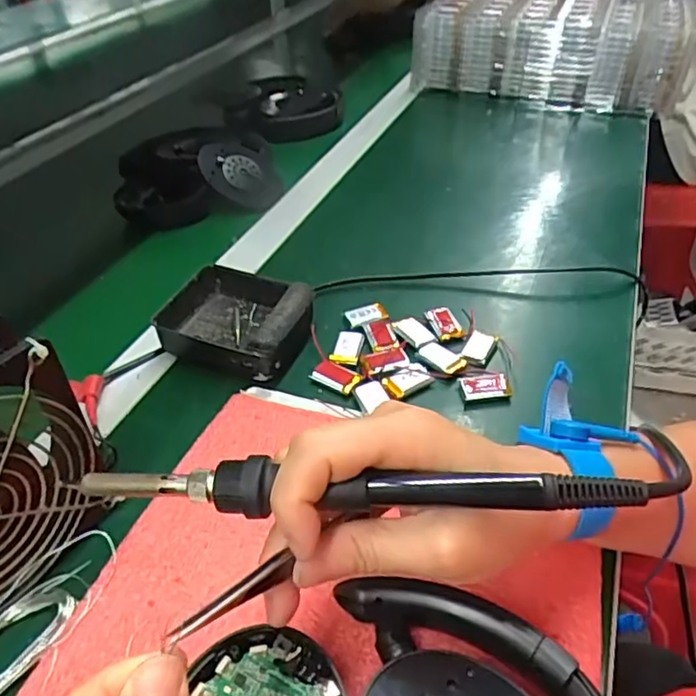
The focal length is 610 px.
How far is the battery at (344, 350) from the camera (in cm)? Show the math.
Edge pixels: (353, 330), (342, 364)
True size: about 2.5 cm
Apparent size = sqrt((353 - 342)^2 + (364 - 330)^2) = 36 px
Distance from the camera = focal length * true size / apparent size = 610 * 2.5 / 36 = 42.4 cm
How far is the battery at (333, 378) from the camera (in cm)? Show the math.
Edge pixels: (314, 367), (355, 386)
True size: about 3.0 cm
Apparent size = sqrt((355 - 314)^2 + (386 - 367)^2) = 45 px
Distance from the camera = focal length * true size / apparent size = 610 * 3.0 / 45 = 40.7 cm
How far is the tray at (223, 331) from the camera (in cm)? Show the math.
Edge pixels: (157, 313), (305, 344)
True size: about 10.9 cm
Apparent size = sqrt((305 - 157)^2 + (344 - 313)^2) = 151 px
Distance from the camera = focal length * true size / apparent size = 610 * 10.9 / 151 = 44.0 cm
